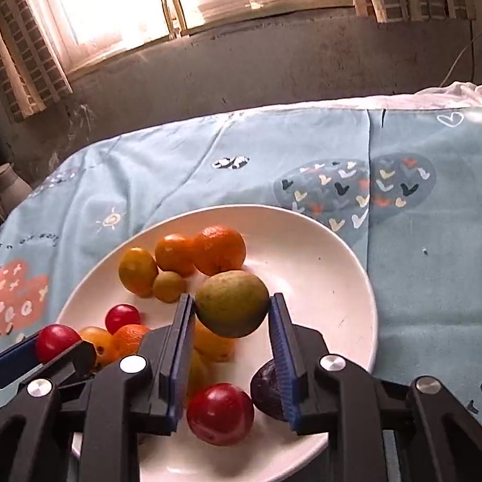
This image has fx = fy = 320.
Compare the depth of the yellow-green fruit seen at x=231, y=302 and the red fruit seen at x=219, y=412; which is closer to the camera?
A: the yellow-green fruit
B: the red fruit

A

Would a 50 millimeters slot accommodate the yellow-green fruit seen at x=231, y=302 widthwise?
A: No
B: Yes

B

Tell me how far into the scene the dark fruit seen at x=265, y=393 sits, measured from the camera.
A: 877 millimeters
B: 501 millimeters
C: 163 millimeters
D: 286 millimeters

C

